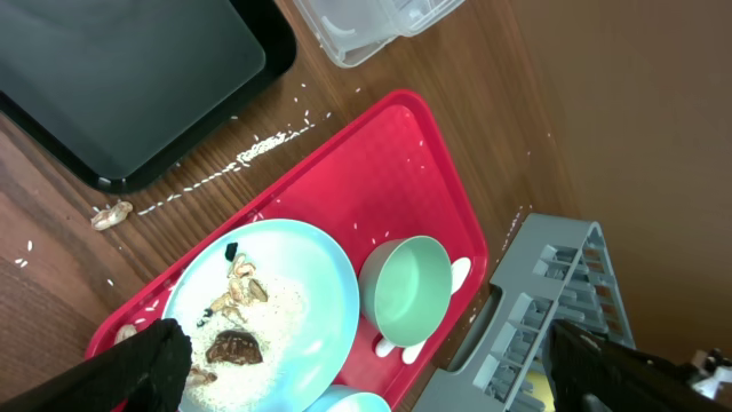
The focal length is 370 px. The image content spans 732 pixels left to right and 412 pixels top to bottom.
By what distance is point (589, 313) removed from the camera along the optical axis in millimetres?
697

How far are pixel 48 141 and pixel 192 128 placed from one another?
0.293 feet

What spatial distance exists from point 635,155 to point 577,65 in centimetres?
18.1

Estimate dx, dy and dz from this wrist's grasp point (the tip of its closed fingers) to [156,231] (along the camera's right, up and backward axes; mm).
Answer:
(-158, 15, -185)

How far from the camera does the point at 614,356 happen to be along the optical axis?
70 mm

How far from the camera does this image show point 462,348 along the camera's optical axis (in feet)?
1.70

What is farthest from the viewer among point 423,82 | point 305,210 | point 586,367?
point 423,82

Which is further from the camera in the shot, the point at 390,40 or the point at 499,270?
the point at 499,270

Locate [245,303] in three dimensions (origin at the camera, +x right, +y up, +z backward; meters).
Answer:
(-0.102, -0.082, -0.312)

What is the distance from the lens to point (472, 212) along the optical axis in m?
0.50

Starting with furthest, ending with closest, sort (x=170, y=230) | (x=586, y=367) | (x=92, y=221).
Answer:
(x=170, y=230) > (x=92, y=221) > (x=586, y=367)

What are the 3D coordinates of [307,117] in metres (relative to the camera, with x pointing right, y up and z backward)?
(-0.057, 0.086, -0.355)

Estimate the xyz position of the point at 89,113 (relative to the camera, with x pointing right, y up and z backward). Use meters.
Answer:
(-0.189, 0.064, -0.252)

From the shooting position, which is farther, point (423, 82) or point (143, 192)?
point (423, 82)

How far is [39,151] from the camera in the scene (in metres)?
0.24

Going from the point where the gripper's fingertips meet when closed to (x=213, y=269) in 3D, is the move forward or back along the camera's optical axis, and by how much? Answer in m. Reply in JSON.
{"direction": "forward", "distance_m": 0.203}

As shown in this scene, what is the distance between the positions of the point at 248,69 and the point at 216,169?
0.09 metres

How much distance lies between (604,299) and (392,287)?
19.09 inches

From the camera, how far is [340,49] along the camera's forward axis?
0.37m

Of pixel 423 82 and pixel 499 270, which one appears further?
pixel 499 270

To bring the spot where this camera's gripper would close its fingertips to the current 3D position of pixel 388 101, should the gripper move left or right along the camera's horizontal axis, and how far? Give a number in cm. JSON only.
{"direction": "right", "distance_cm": 2.5}

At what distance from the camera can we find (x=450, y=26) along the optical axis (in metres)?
0.48

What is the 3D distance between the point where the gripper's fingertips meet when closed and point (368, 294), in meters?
0.28

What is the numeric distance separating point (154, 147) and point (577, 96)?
61.3 centimetres

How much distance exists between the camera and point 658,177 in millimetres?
607

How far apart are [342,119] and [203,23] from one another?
0.489 feet

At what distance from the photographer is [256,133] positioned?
32.5 centimetres
